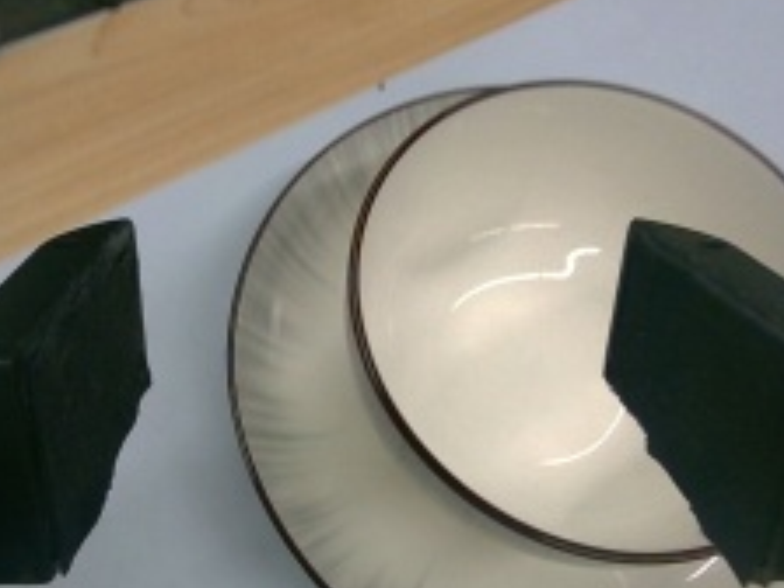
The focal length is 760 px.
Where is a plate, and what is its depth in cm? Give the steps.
Position in the image: (505, 197)
Opposite edges: (464, 493), (696, 118)
Size in the image = sqrt((696 - 464)^2 + (493 - 118)^2) = 441 px
True size: about 13.7 cm
Depth = focal length * true size / size in the image = 760 * 13.7 / 441 = 23.6 cm
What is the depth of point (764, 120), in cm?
28.6
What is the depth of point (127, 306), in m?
0.100
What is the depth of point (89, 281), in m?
0.088
